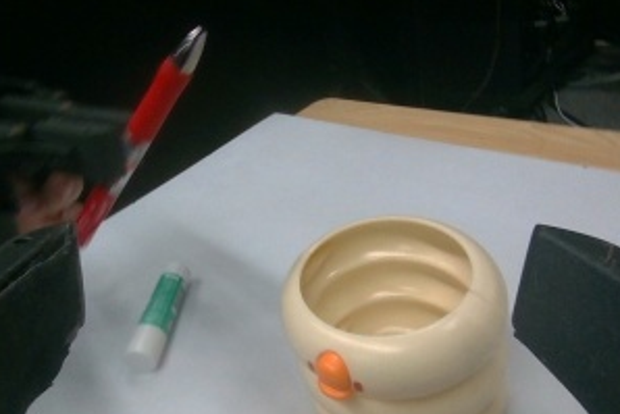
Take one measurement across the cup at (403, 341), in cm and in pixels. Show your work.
Actual size ≈ 9.1 cm
Edge pixels: (292, 341), (506, 341)
Size in the image = 506 − 292 = 214 px
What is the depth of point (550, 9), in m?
1.592
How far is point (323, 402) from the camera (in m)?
0.220
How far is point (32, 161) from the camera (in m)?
0.198
